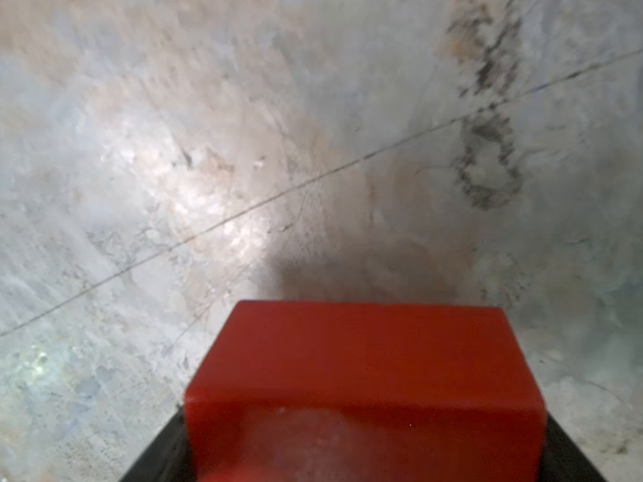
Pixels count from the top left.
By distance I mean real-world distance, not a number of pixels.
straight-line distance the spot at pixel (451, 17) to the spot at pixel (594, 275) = 6.7 centimetres
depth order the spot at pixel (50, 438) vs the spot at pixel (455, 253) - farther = the spot at pixel (50, 438)
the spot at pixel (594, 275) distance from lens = 10.4 centimetres
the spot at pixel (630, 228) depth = 10.0 centimetres
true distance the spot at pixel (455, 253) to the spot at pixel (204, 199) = 6.1 centimetres
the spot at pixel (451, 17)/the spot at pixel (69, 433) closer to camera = the spot at pixel (451, 17)
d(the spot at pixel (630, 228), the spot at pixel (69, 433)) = 15.5 centimetres
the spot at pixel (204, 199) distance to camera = 10.5 centimetres
